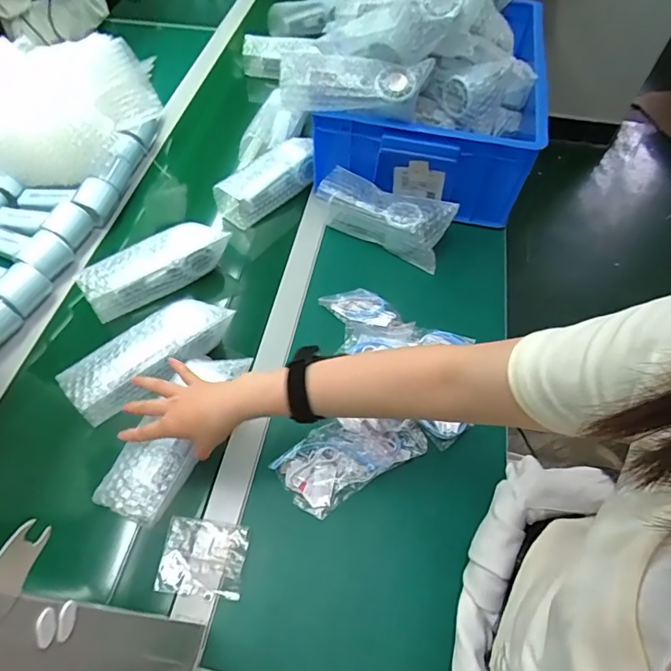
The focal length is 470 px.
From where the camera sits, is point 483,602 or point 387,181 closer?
point 483,602

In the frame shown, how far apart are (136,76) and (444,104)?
19.45 inches

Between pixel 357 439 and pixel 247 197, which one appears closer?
pixel 357 439

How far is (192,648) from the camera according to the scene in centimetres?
46.1

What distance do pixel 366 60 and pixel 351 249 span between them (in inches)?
10.83

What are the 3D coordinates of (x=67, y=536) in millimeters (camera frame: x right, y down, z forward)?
(-429, 322, 752)

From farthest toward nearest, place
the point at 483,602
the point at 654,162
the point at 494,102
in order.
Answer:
1. the point at 654,162
2. the point at 494,102
3. the point at 483,602

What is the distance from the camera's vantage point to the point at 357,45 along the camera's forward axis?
0.641 meters

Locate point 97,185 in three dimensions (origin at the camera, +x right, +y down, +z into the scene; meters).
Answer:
(-0.377, -0.239, 0.746)

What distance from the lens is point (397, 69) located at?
629 mm

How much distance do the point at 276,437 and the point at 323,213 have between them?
37.1 cm

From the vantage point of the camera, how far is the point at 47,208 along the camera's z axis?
2.446ft

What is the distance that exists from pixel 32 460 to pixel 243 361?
0.411 meters

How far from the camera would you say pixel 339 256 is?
808 millimetres

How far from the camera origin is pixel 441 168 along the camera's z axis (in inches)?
28.26

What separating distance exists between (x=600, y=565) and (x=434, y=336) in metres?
0.427

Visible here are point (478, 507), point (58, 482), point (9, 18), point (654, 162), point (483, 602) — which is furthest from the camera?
point (654, 162)

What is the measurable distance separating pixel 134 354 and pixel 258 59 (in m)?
0.754

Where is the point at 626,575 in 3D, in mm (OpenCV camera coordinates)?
(138, 114, 223)

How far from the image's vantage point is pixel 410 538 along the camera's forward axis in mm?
548

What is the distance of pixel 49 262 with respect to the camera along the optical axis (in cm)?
67.8

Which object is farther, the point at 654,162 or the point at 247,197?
the point at 654,162

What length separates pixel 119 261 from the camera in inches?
25.44
